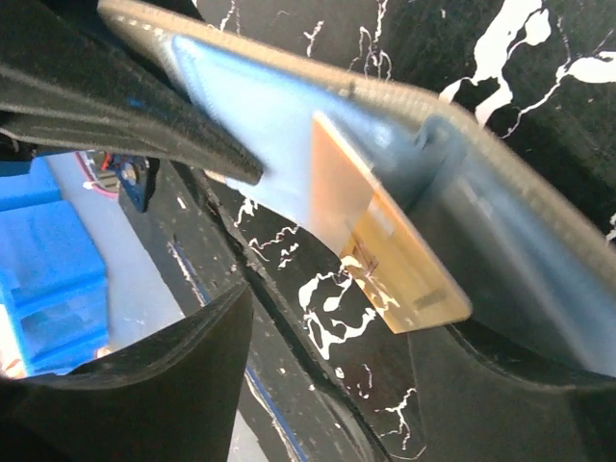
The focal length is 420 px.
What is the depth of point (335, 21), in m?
0.165
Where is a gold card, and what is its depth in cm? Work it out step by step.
Position in the image: (362, 226)
Opposite edges: (312, 160), (434, 325)
Span in pixels = √((434 − 312)² + (325 − 160)²) = 205 px
True span ≈ 5.2 cm
Distance from the camera = focal length × true span ÷ span in pixels = 420 × 5.2 ÷ 205 = 10.7 cm
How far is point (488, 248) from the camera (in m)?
0.085
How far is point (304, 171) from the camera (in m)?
0.117
